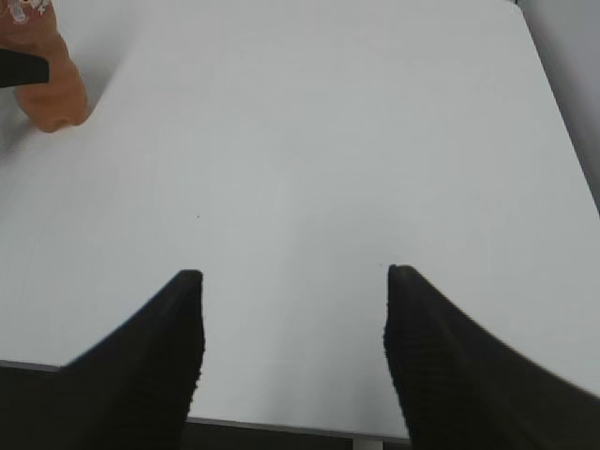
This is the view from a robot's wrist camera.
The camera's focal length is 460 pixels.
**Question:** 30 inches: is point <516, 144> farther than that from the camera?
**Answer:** No.

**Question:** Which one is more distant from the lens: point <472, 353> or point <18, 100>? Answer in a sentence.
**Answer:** Point <18, 100> is the more distant one.

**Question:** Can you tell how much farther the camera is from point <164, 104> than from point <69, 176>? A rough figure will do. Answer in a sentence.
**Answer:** Depth difference is 3 inches.

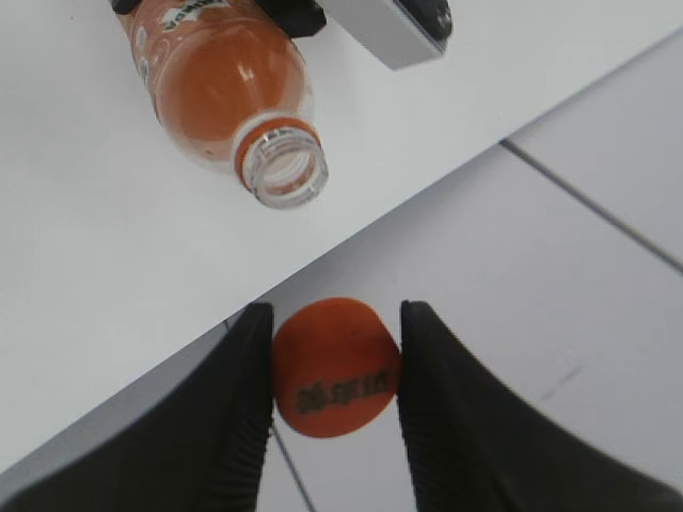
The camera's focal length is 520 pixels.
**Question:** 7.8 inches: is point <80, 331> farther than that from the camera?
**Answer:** Yes.

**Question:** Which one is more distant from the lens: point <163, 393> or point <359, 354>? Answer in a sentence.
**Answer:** Point <163, 393> is the more distant one.

